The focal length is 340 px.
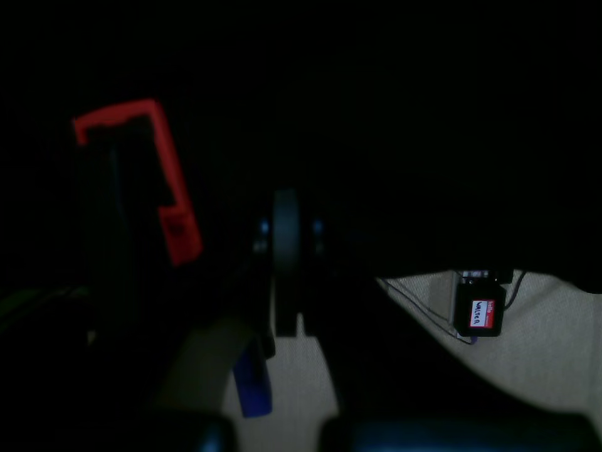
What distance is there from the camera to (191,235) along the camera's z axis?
0.371 feet

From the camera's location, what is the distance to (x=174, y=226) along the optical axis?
109 mm

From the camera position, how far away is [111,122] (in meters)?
0.100

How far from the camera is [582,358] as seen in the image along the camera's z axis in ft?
2.196

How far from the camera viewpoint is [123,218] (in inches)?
3.35

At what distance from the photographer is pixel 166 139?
10.4 cm

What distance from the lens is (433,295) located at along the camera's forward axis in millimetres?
725

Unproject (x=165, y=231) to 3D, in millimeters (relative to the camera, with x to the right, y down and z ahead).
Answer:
(-44, 2, 107)

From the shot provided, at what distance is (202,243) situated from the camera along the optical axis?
0.389ft

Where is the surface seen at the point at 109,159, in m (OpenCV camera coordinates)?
(-0.049, -0.017, 0.085)

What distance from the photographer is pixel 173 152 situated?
0.108 metres

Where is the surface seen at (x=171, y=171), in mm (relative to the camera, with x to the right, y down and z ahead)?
(-41, -17, 105)
